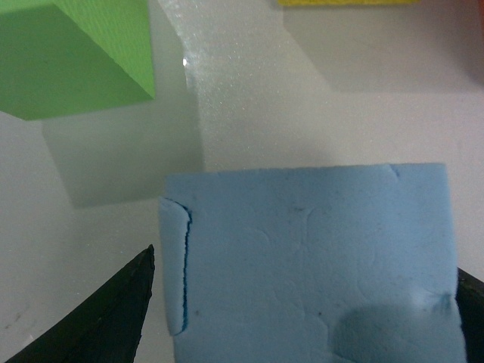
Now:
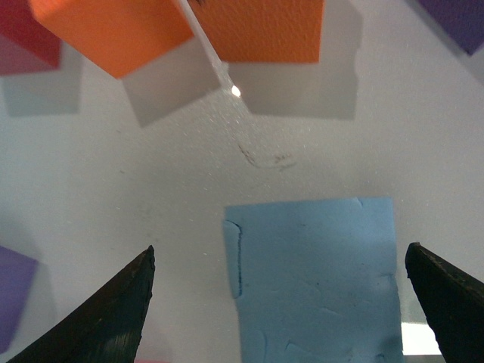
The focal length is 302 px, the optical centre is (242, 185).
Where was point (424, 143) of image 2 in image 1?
out of view
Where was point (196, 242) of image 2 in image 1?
out of view
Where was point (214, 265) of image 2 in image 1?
out of view
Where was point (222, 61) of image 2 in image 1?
out of view
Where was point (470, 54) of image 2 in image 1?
out of view
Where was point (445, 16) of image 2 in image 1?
out of view
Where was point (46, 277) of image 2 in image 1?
out of view
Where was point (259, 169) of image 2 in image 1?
out of view
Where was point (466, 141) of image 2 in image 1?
out of view
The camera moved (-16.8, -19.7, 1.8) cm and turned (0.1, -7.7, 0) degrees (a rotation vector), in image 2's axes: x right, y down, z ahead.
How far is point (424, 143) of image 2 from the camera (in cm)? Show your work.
In image 1: out of view, so can't triangulate
Depth by eye ≈ 16.2 cm
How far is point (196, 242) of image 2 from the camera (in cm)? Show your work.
In image 1: out of view, so can't triangulate
Depth by eye ≈ 18.2 cm
